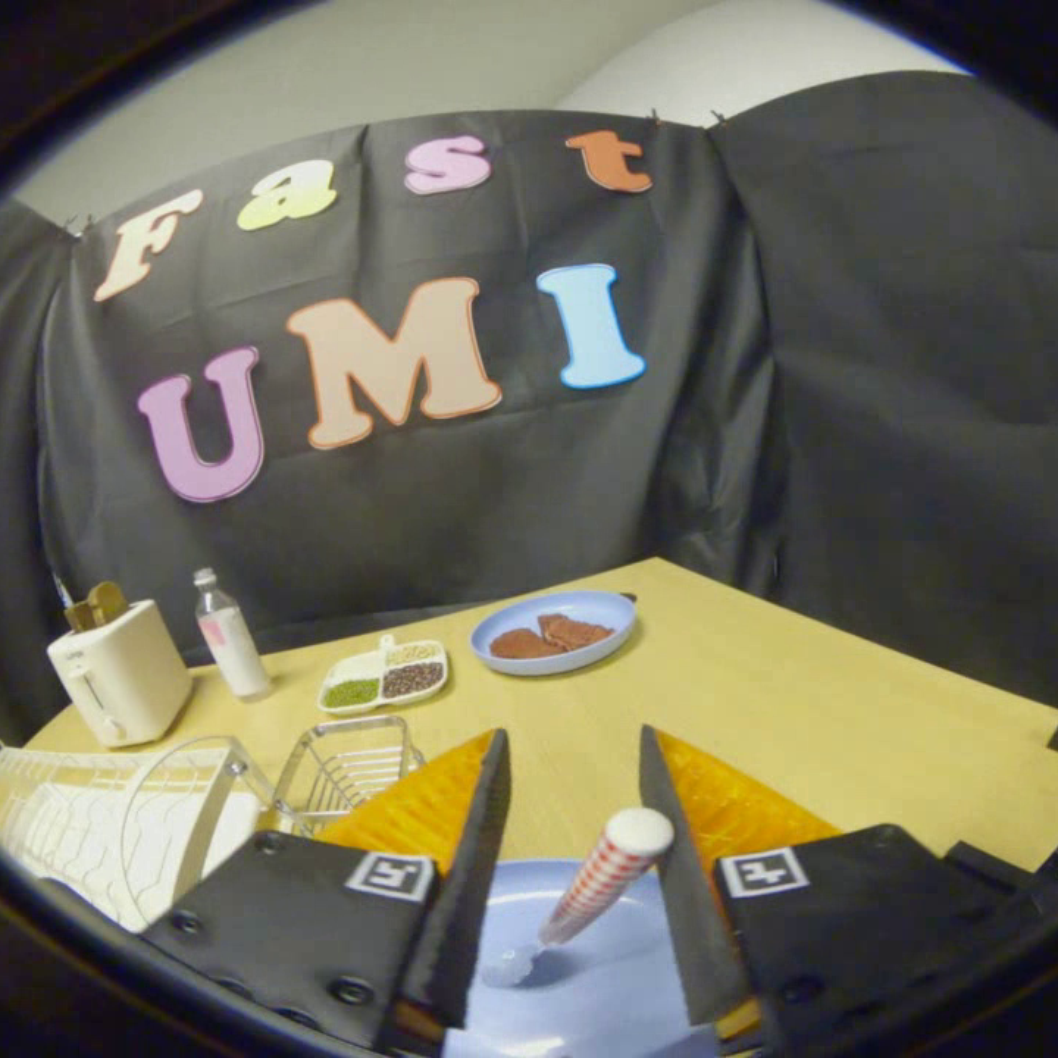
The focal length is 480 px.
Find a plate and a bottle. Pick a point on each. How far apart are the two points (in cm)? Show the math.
Plate: at (603, 607), depth ~ 62.3 cm
Bottle: at (216, 612), depth ~ 47.8 cm
Gap across the image ~ 49.2 cm
Depth gap = 62.3 - 47.8 = 14.5 cm
Distance = sqrt(gap across the image**2 + depth gap**2) = sqrt(49.2**2 + 14.5**2) = 51.3 cm
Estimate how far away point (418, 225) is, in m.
0.741
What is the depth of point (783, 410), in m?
1.004
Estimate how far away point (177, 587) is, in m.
0.750
